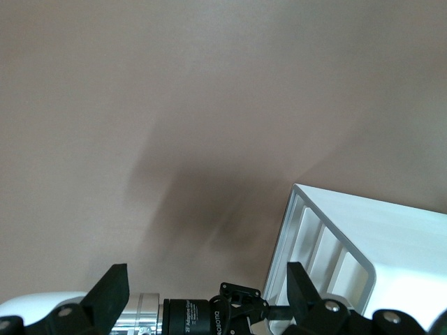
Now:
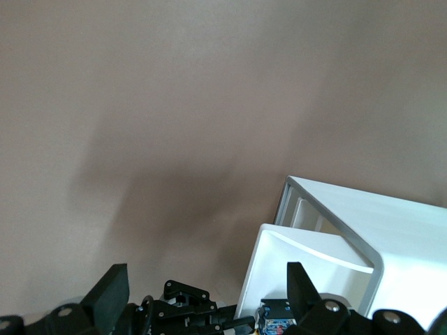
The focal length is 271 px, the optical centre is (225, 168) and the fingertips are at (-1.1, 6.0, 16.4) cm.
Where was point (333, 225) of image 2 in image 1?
[332, 233]
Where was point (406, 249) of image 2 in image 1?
[396, 258]
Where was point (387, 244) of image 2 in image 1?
[378, 253]
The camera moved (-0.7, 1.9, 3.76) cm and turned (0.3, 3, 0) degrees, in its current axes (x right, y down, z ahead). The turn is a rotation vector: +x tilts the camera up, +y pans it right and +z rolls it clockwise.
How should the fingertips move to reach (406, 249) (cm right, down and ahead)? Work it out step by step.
Same point in image 1: (396, 258)
Lens distortion: small
Without the rotation = (396, 258) rotated by (-0.3, -3, 0) degrees = (377, 257)
Shift in x = 377 - 406 = -29 px
Pixels from centre = 377 - 225 = 152 px
Depth = (focal length × move right - pixels from centre × move ahead) / shift = (271 × (-0.7) - 152 × 3.76) / (-29) = (-189.7 - 571.52) / (-29) = -761.22 / (-29) = 26.2 cm
Right of the camera ≈ 17.7 cm
Down from the camera ≈ 8.0 cm
Offset = (right, down, depth) - fingertips = (17.7, 8.0, 26.2) - (-1.1, 6.0, 16.4) = (18.8, 2.0, 9.8) cm
Between the fingers? no
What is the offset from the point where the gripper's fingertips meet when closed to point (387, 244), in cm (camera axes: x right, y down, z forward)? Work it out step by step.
Same point in image 1: (378, 253)
Lens distortion: small
Without the rotation = (378, 253) rotated by (-0.3, -3, 0) degrees = (360, 252)
Shift in x = 360 - 387 = -27 px
Pixels from centre = 360 - 225 = 135 px
Depth = (focal length × move right - pixels from centre × move ahead) / shift = (271 × (-0.7) - 135 × 3.76) / (-27) = (-189.7 - 507.6) / (-27) = -697.3 / (-27) = 25.8 cm
Right of the camera ≈ 15.6 cm
Down from the camera ≈ 7.4 cm
Offset = (right, down, depth) - fingertips = (15.6, 7.4, 25.8) - (-1.1, 6.0, 16.4) = (16.7, 1.4, 9.4) cm
Between the fingers? no
